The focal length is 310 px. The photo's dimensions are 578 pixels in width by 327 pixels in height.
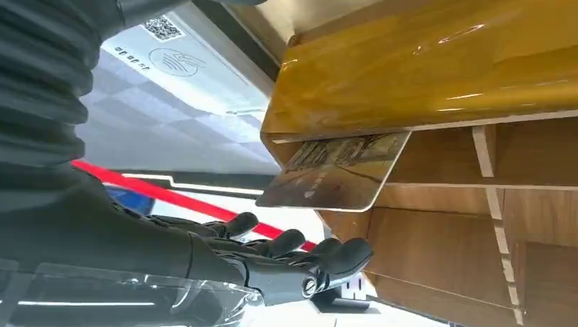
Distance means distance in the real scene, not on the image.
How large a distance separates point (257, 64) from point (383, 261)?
15.9 centimetres

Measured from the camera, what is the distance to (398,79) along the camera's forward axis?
0.386 feet

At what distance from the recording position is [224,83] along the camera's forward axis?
197 mm

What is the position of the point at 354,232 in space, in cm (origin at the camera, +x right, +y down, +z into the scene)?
(4.7, 5.0, 22.1)

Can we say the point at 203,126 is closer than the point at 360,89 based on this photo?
No

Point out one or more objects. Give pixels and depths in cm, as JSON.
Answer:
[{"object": "card", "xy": [338, 172], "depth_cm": 11.3}]

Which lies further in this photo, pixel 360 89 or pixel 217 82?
pixel 217 82

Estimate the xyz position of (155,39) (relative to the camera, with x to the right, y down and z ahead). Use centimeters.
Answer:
(-7.3, -6.8, 16.8)

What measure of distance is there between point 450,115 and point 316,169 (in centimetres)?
5.1

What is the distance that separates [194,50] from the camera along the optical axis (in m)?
0.169

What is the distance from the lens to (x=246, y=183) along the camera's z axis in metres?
3.950

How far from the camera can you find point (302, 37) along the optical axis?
175 millimetres

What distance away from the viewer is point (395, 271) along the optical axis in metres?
0.209

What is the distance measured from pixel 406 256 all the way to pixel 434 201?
42mm

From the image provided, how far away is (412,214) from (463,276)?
5.1cm

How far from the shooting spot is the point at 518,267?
0.517ft

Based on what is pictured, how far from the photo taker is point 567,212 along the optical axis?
0.516 ft
